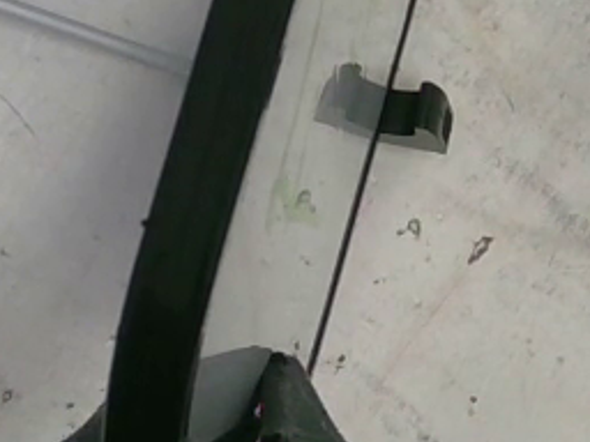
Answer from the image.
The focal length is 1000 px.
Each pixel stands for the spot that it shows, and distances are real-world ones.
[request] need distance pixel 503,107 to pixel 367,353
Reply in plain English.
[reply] As the crow flies, pixel 503,107 to pixel 367,353 is 8.8 cm.
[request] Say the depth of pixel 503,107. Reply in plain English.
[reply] The camera is separated from pixel 503,107 by 31.5 cm.
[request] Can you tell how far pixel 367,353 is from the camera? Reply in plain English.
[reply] Measured from the camera, pixel 367,353 is 29.8 cm away.
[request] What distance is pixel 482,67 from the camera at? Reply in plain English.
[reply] From the lens, pixel 482,67 is about 31.3 cm away.
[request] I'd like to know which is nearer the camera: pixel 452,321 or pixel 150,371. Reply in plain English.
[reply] Comparing pixel 452,321 with pixel 150,371, the nearer to the camera is pixel 150,371.
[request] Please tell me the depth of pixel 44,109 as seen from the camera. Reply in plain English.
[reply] The depth of pixel 44,109 is 26.9 cm.
